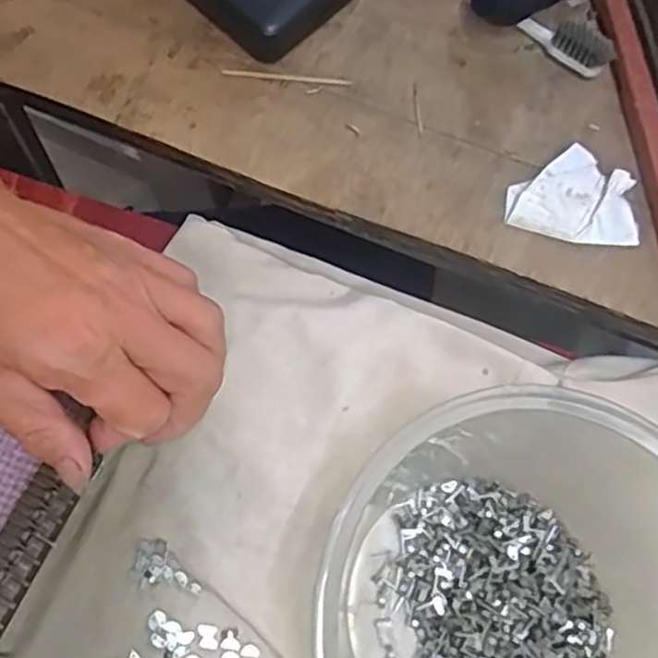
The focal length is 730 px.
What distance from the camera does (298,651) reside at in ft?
0.925

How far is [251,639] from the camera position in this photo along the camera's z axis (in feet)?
0.923

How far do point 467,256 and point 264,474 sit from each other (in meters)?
0.123

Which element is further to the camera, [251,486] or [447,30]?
[447,30]

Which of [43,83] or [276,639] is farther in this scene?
[43,83]

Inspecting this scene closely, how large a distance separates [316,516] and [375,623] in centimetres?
4.6

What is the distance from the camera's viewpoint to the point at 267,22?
31.0 centimetres

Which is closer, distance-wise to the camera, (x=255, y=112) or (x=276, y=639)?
(x=276, y=639)

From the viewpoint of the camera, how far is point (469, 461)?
31.0cm

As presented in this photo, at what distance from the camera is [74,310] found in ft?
0.798

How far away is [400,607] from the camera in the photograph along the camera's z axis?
297 mm

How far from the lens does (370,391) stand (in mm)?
307

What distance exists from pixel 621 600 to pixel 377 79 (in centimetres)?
23.7

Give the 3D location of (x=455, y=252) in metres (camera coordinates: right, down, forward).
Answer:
(0.053, -0.033, 0.312)

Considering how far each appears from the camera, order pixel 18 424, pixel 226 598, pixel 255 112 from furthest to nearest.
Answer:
pixel 255 112
pixel 226 598
pixel 18 424

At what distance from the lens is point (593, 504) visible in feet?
0.988

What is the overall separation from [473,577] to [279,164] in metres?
0.183

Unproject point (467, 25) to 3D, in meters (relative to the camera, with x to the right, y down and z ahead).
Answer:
(0.066, -0.146, 0.344)

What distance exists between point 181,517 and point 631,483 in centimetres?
17.3

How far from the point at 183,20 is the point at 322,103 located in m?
0.081

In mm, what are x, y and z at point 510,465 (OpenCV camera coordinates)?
(72, 54, 307)

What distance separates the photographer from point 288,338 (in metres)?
0.313

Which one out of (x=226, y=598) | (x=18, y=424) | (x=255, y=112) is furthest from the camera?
(x=255, y=112)
